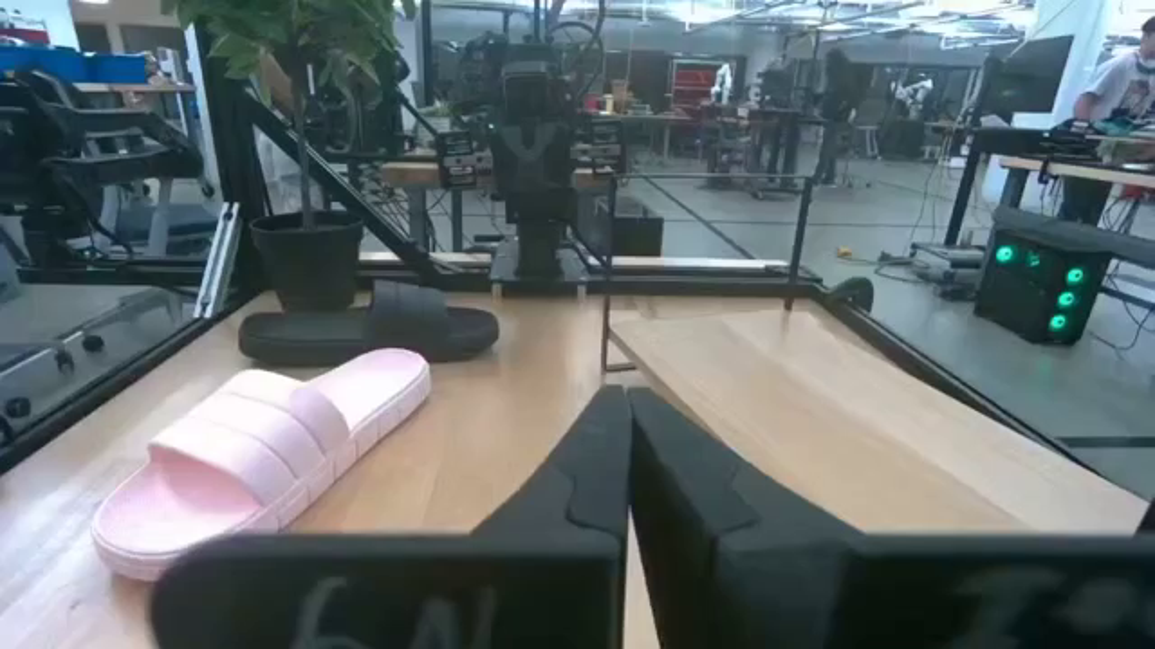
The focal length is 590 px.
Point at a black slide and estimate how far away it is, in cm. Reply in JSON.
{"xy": [406, 321], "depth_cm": 53.9}
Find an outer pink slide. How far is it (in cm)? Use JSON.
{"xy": [246, 460], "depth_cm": 32.3}
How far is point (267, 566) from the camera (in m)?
0.03
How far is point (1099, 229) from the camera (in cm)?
276.5
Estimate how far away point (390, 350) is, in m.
0.50
